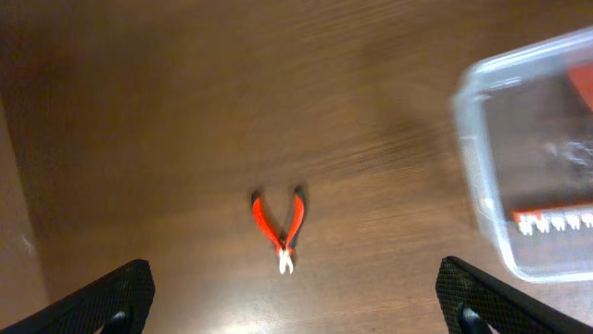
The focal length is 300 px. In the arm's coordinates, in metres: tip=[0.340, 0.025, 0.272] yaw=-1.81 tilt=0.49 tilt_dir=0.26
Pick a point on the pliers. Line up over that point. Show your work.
Pliers: pixel (284, 245)
Going straight down, the gripper lands at: (353, 189)
Gap right in the picture ≈ -0.084 m
Gap up in the picture ≈ -0.073 m
Picture right, in the arm's axes = (cos(yaw), sin(yaw)) = (cos(-1.81), sin(-1.81)) = (-0.237, -0.972)
Picture up, in the arm's axes = (-sin(yaw), cos(yaw)) = (0.972, -0.237)
Move = gap right * picture right + gap up * picture up = -0.084 * (-0.237, -0.972) + (-0.073) * (0.972, -0.237) = (-0.051, 0.099) m
Goal = tip + move = (0.340, 0.025) + (-0.051, 0.099) = (0.289, 0.124) m
Distance to move = sqrt((-0.051)^2 + 0.099^2) = 0.111 m
Lined up before the move (within 0.02 m)? 0.111 >= 0.02, so no
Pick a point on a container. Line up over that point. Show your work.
Container: pixel (523, 112)
Going straight down, the gripper lands at: (353, 189)
Gap right in the picture ≈ 0.181 m
Gap up in the picture ≈ 0.089 m
Picture right, in the arm's axes = (cos(yaw), sin(yaw)) = (cos(-1.81), sin(-1.81)) = (-0.237, -0.972)
Picture up, in the arm's axes = (-sin(yaw), cos(yaw)) = (0.972, -0.237)
Move = gap right * picture right + gap up * picture up = 0.181 * (-0.237, -0.972) + 0.089 * (0.972, -0.237) = (0.044, -0.197) m
Goal = tip + move = (0.340, 0.025) + (0.044, -0.197) = (0.384, -0.172) m
Distance to move = sqrt(0.044^2 + (-0.197)^2) = 0.202 m
Lined up before the move (within 0.02 m)? 0.202 >= 0.02, so no
